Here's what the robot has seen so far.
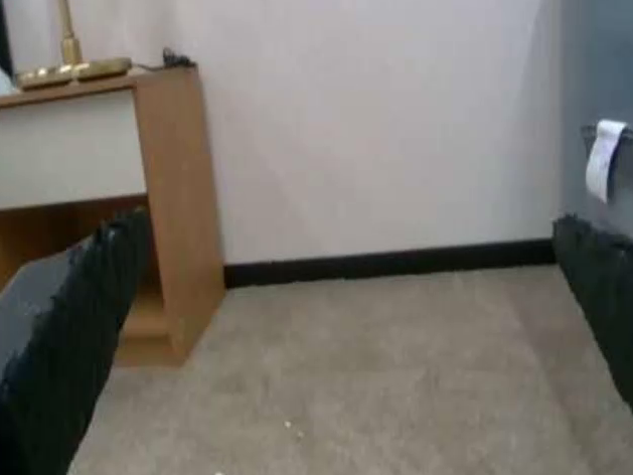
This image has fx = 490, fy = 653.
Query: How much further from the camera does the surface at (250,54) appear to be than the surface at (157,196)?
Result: 23.1 cm
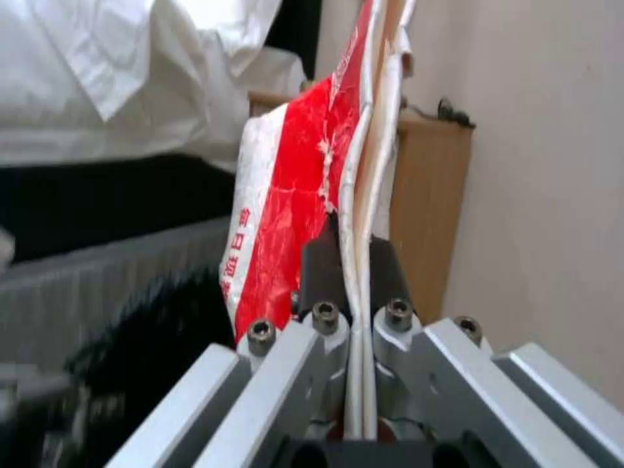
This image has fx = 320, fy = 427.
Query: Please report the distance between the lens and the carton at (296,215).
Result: 16.1 cm
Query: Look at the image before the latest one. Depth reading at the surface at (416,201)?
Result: 119.4 cm
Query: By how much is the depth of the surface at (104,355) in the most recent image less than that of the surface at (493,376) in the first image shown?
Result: 21.4 cm
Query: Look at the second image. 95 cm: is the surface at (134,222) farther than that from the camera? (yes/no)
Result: no
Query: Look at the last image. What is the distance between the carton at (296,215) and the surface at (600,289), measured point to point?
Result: 71.6 cm
